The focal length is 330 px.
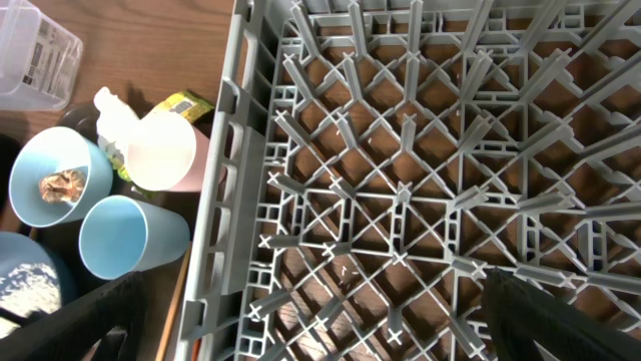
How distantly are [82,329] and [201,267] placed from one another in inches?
8.16

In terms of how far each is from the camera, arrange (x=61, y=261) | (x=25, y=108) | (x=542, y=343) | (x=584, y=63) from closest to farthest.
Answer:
(x=542, y=343), (x=584, y=63), (x=61, y=261), (x=25, y=108)

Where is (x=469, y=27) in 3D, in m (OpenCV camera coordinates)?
(0.142, -0.142, 0.302)

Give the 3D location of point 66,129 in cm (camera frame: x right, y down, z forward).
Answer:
(-29.4, -5.7, 37.8)

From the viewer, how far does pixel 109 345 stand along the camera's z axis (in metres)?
0.075

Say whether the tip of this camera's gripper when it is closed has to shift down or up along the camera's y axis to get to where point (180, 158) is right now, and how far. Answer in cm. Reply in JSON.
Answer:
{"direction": "up", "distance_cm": 5.3}

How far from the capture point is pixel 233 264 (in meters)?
0.311

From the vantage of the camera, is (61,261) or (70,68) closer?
(61,261)

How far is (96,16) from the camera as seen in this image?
481 mm

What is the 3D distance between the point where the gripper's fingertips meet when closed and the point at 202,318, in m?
0.221

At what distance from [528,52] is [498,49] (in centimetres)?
2.6

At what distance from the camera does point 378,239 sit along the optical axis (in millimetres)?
320

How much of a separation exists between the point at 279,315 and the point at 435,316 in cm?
15.3

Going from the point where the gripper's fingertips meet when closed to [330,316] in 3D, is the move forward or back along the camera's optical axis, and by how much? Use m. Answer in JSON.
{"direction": "forward", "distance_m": 0.152}

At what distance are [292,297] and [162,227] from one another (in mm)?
148

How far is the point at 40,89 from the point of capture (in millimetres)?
421

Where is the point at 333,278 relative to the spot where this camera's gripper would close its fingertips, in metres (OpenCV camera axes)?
(0.016, 0.066, 0.234)

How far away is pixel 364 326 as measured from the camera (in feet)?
1.032

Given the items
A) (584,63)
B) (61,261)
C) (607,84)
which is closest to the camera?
(607,84)

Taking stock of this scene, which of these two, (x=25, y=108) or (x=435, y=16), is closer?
(x=435, y=16)

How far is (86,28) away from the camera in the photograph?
0.482 m

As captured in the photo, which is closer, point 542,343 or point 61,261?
point 542,343

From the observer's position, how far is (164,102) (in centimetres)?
38.6

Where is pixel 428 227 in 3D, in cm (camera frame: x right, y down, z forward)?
(10.4, 4.5, 30.4)

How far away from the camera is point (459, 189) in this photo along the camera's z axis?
11.99 inches

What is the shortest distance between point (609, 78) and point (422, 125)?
15.1cm

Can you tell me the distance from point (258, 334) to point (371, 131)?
0.772 feet
